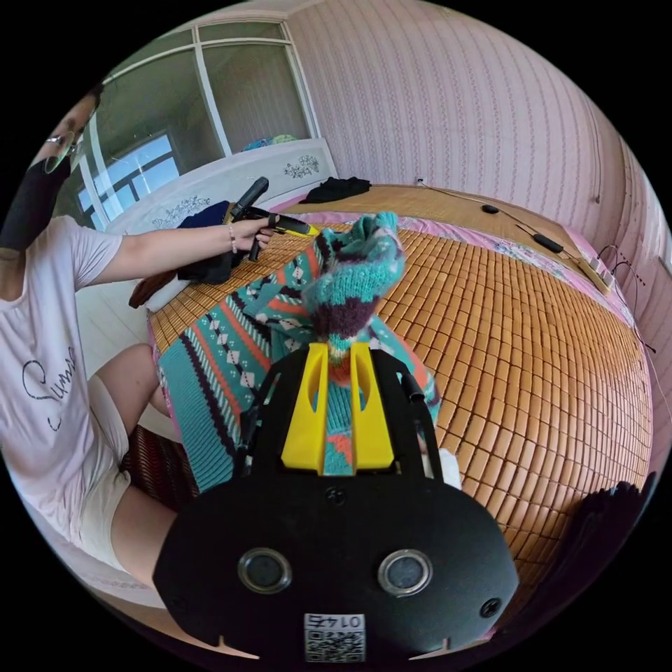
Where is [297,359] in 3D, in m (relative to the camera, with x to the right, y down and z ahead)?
(-0.021, 0.009, 0.101)

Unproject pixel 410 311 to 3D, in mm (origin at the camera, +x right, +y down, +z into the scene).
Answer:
(143, -61, 368)

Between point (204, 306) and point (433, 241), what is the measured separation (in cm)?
77.0

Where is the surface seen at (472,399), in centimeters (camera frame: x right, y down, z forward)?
(19.6, 8.3, 23.9)

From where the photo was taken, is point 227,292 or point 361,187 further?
point 361,187

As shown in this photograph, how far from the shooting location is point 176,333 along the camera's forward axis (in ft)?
1.59

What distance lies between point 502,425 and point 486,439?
0.119 feet

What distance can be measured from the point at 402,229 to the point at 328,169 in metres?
1.40

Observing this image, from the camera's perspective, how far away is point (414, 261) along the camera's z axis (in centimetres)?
48.0

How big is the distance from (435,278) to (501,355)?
24.0cm

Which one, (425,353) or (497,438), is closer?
(497,438)

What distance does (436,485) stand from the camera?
1.74 inches

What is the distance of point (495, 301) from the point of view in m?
0.35

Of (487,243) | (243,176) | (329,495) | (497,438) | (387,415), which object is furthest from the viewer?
(243,176)

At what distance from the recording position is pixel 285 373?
0.302 ft

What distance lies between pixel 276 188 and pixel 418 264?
4.424ft

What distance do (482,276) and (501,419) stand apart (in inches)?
14.39

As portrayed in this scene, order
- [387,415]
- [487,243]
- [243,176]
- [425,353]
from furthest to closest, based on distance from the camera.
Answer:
[243,176] > [487,243] > [425,353] > [387,415]

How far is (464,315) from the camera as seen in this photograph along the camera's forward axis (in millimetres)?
337

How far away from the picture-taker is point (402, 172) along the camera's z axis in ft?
3.86

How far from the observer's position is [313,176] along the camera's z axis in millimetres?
1313

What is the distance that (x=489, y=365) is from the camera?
26.4 centimetres

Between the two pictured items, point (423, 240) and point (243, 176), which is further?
point (243, 176)
